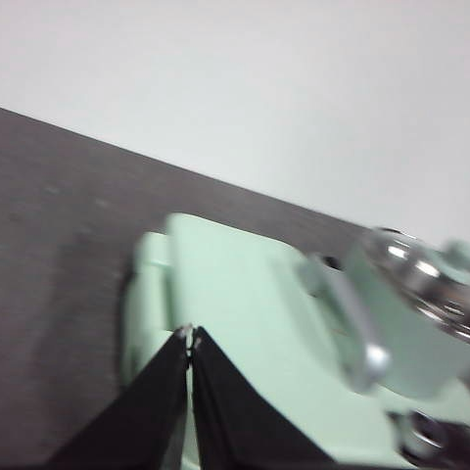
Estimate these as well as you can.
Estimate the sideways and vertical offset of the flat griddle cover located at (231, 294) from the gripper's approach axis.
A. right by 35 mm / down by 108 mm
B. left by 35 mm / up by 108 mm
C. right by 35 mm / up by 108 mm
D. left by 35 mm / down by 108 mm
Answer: A. right by 35 mm / down by 108 mm
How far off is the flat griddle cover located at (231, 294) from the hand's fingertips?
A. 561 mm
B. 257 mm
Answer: B. 257 mm
